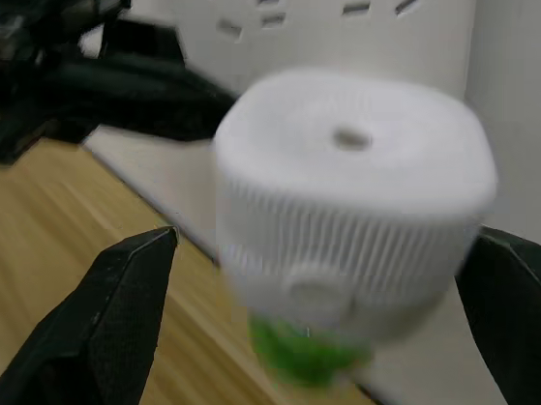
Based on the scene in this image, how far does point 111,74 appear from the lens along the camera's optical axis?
0.12 meters

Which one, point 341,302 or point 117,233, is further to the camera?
point 117,233

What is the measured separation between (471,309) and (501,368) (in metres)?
0.01

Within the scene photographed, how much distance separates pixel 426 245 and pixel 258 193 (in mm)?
32

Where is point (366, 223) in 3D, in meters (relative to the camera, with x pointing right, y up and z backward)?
(0.017, -0.004, -0.066)

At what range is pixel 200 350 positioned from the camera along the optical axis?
1.060 feet

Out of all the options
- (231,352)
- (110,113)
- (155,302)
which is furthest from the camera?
(231,352)

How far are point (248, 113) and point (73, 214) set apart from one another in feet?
1.40

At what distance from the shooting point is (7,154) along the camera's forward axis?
116 mm

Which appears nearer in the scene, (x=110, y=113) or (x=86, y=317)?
(x=86, y=317)

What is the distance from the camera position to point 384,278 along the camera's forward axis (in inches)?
2.84

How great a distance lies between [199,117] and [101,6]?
7.1 cm

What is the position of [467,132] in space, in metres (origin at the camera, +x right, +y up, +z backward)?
(0.044, 0.015, -0.082)

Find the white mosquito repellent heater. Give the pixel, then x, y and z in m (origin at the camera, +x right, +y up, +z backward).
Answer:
[350,184], at (0.014, 0.003, -0.067)

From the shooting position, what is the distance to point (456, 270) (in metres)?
0.08

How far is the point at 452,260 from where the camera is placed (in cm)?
7.5

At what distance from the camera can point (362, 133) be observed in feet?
0.27

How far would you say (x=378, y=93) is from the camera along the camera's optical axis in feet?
0.30
